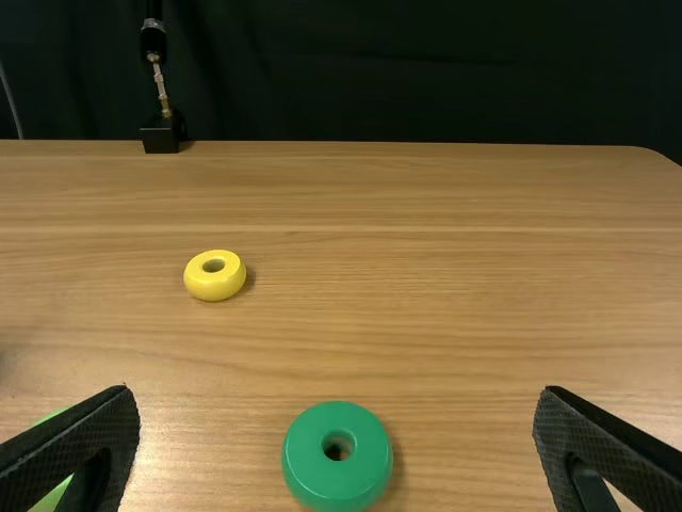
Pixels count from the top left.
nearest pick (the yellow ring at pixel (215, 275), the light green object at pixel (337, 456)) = the light green object
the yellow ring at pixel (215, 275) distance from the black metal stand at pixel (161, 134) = 0.320m
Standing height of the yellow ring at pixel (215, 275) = 0.021m
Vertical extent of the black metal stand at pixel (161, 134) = 0.034m
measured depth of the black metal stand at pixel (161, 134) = 0.550m
